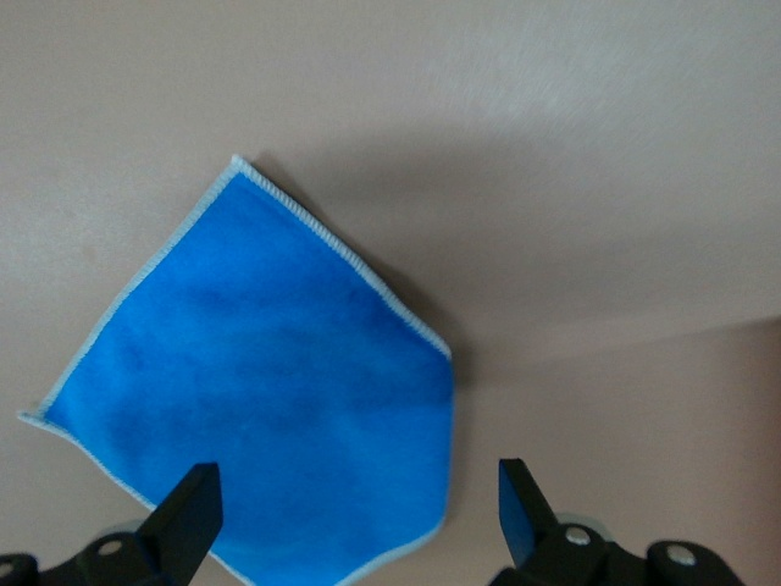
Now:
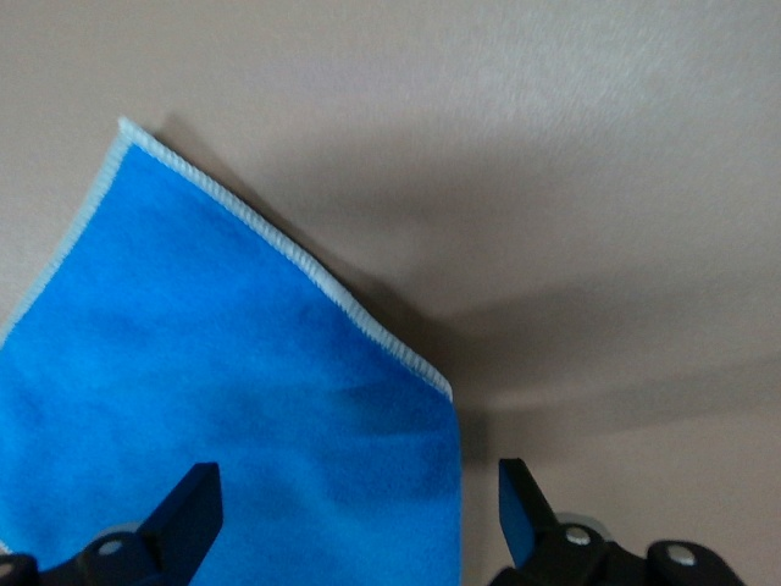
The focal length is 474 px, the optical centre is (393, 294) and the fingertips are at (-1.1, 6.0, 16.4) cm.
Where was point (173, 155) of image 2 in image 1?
[267, 181]
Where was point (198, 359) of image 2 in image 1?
[272, 324]
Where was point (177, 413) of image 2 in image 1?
[246, 364]
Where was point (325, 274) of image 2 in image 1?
[368, 269]
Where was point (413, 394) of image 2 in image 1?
[424, 354]
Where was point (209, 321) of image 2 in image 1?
[281, 298]
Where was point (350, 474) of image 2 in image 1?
[375, 410]
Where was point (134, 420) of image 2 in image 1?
[212, 369]
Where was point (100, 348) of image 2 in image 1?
[196, 314]
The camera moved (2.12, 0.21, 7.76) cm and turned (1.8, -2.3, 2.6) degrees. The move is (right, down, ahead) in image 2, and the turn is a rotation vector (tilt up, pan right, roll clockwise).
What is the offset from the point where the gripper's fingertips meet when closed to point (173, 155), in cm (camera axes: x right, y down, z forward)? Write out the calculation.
In image 1: (267, 181)
Lens distortion: small
Corrected for the turn = (267, 181) rotated by (-1.8, 2.3, -2.6) degrees = (283, 203)
Shift in x = 283 - 173 = 110 px
Pixels from centre = 283 - 393 = -110 px
Depth = (focal length × move right - pixels from centre × move ahead) / shift = (474 × 2.12 - (-110) × 7.76) / 110 = (1004.88 - (-853.6)) / 110 = 1858.48 / 110 = 16.9 cm
Right of the camera = (x - centre x) × depth / focal length = (173 - 393) × 16.9 / 474 = -7.8 cm
Down from the camera = (y - centre y) × depth / focal length = (155 - 294) × 16.9 / 474 = -5.0 cm
From the fingertips = (right, down, depth) - fingertips = (-7.8, -5.0, 16.9) - (-1.1, 6.0, 16.4) = (-6.7, -11.0, 0.5) cm
Between the fingers? no
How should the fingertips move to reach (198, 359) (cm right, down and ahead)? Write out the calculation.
In image 1: (272, 324)
Lens distortion: small
Corrected for the turn = (272, 324) rotated by (-1.8, 2.3, -2.6) degrees = (294, 344)
Shift in x = 294 - 198 = 96 px
Pixels from centre = 294 - 393 = -99 px
Depth = (focal length × move right - pixels from centre × move ahead) / shift = (474 × 2.12 - (-99) × 7.76) / 96 = (1004.88 - (-768.24)) / 96 = 1773.12 / 96 = 18.5 cm
Right of the camera = (x - centre x) × depth / focal length = (198 - 393) × 18.5 / 474 = -7.6 cm
Down from the camera = (y - centre y) × depth / focal length = (359 - 294) × 18.5 / 474 = 2.5 cm
From the fingertips = (right, down, depth) - fingertips = (-7.6, 2.5, 18.5) - (-1.1, 6.0, 16.4) = (-6.5, -3.5, 2.1) cm
Between the fingers? no
